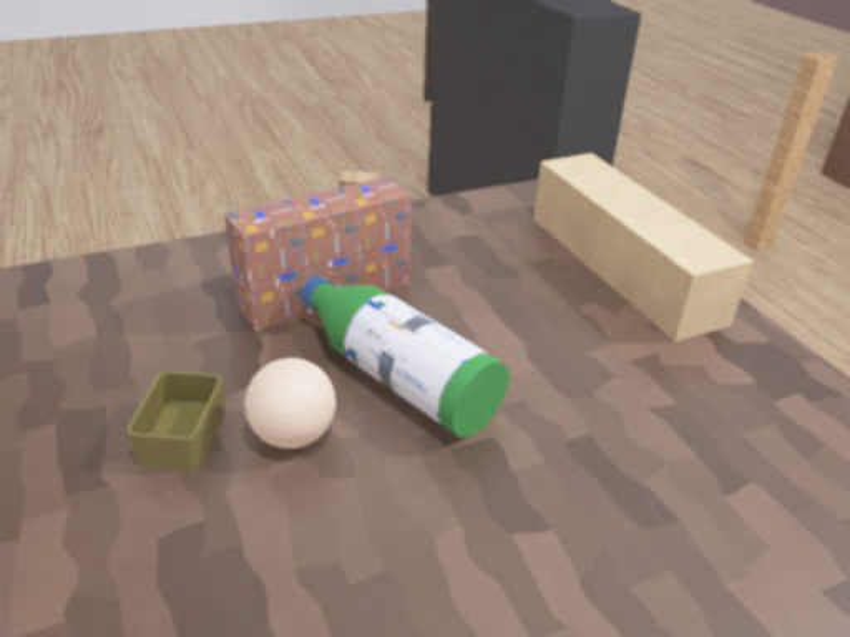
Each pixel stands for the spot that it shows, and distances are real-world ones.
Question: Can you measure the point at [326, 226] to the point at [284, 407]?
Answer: ~20.2 cm

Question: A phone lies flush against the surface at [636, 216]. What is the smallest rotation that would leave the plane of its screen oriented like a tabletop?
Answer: ~0 deg

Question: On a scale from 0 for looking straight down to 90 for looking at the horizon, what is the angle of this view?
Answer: ~54 deg

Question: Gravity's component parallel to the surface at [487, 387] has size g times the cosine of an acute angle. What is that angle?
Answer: ~0 deg

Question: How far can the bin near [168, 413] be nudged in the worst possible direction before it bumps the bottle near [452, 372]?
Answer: ~9.7 cm

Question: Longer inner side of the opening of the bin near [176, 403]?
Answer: ~6.8 cm

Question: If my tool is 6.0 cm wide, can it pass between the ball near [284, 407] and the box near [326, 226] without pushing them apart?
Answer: yes

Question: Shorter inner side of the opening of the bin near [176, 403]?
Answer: ~4.7 cm

